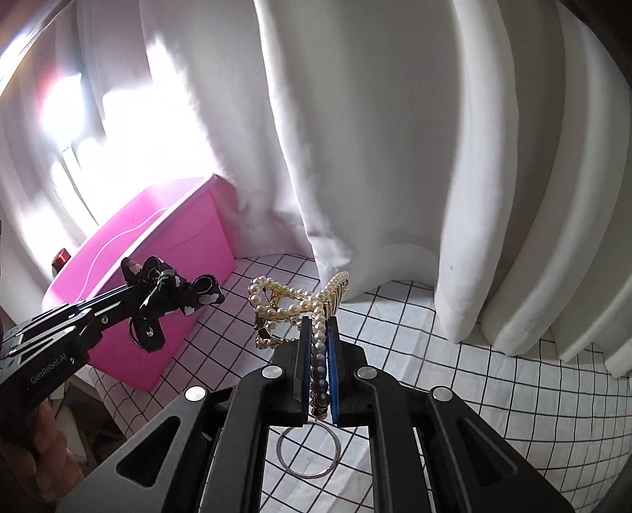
1. is pixel (x=182, y=103) nearer to camera compared to pixel (x=244, y=420)
Return JSON.
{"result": false}
2. Is the separation between pixel (x=273, y=211) and the camera under 52 cm? Return JSON.
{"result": true}
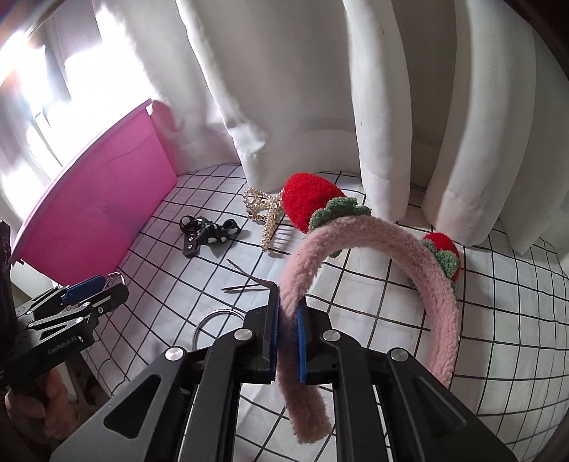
3. is pixel (x=216, y=253) nearer to camera compared to pixel (x=470, y=227)
Return JSON.
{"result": false}
4. Is the separation between pixel (x=148, y=200) and the camera under 74 cm? Return JSON.
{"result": true}
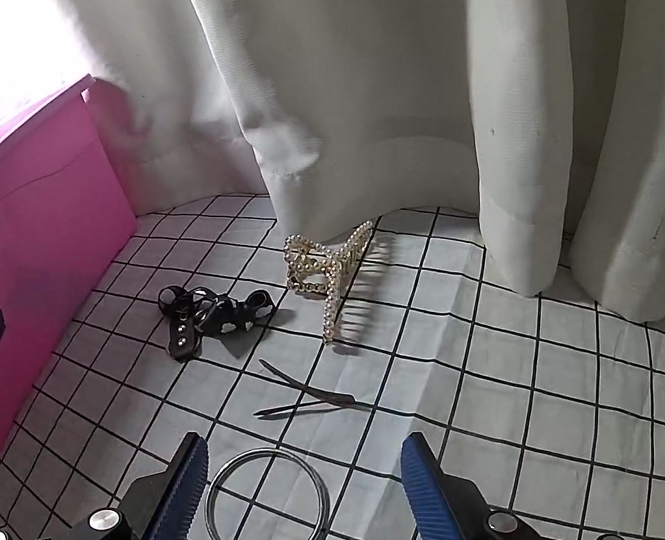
5. is pixel (x=210, y=530) nearer to camera compared to pixel (x=205, y=23)
Return JSON.
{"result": true}
6. Is the separation between pixel (x=463, y=291) and the camera under 20 cm? Return JSON.
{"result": false}
